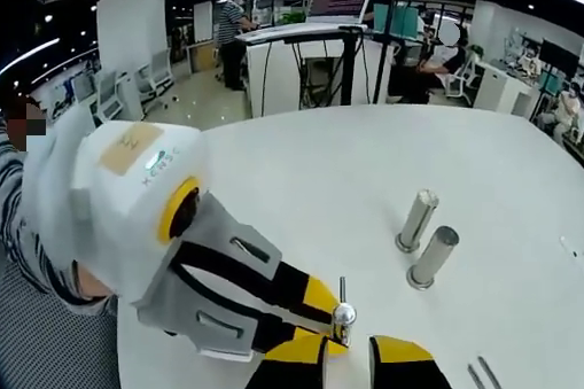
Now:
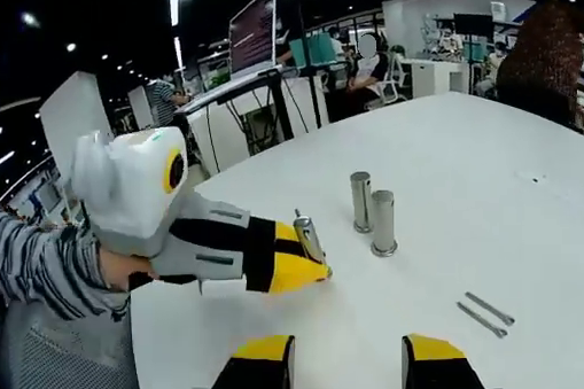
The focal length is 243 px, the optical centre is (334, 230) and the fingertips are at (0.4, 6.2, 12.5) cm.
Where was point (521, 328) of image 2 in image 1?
out of view
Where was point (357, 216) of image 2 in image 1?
[405, 231]
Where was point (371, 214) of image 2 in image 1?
[422, 240]
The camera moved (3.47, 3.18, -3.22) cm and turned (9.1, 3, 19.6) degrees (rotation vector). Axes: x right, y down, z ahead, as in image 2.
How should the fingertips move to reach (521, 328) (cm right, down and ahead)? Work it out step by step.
Same point in image 1: out of view, so can't triangulate
Depth by eye ≈ 14.5 cm
Right of the camera ≈ 15.6 cm
Down from the camera ≈ 8.2 cm
From the fingertips = (right, down, depth) - fingertips = (15.6, 8.2, 14.5) - (0.4, 6.2, 12.5) = (15.2, 2.0, 2.0) cm
Between the fingers? no
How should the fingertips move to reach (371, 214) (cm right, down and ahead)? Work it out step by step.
Same point in image 1: (422, 240)
Lens distortion: small
Corrected for the turn = (422, 240) rotated by (-9.1, -3, -19.6) degrees = (414, 250)
Disparity in x = 414 - 371 = 43 px
Pixels from centre = 414 - 334 = 80 px
Depth = (focal length × move right - pixels from centre × move ahead) / disparity = (243 × 3.47 - 80 × (-3.22)) / 43 = (843.21 - (-257.6)) / 43 = 1100.81 / 43 = 25.6 cm
Right of the camera = (x - centre x) × depth / focal length = (371 - 334) × 25.6 / 243 = 3.9 cm
Down from the camera = (y - centre y) × depth / focal length = (214 - 230) × 25.6 / 243 = -1.7 cm
From the fingertips = (right, down, depth) - fingertips = (3.9, -1.7, 25.6) - (0.4, 6.2, 12.5) = (3.5, -7.9, 13.1) cm
Between the fingers? no
